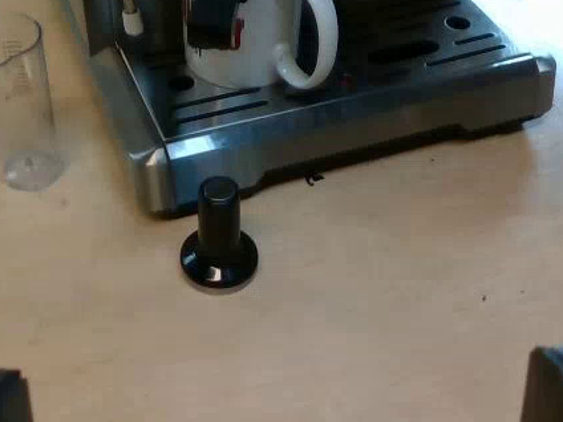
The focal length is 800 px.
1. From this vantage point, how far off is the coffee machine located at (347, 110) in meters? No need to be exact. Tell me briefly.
I'd say 0.55 meters.
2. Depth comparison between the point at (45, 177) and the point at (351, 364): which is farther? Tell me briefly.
The farther one is the point at (45, 177).
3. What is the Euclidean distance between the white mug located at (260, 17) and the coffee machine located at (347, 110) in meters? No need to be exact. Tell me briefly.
~0.09 meters
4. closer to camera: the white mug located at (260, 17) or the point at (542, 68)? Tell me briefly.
Looks like the white mug located at (260, 17).
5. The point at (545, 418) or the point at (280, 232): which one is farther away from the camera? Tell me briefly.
The point at (280, 232), by depth.
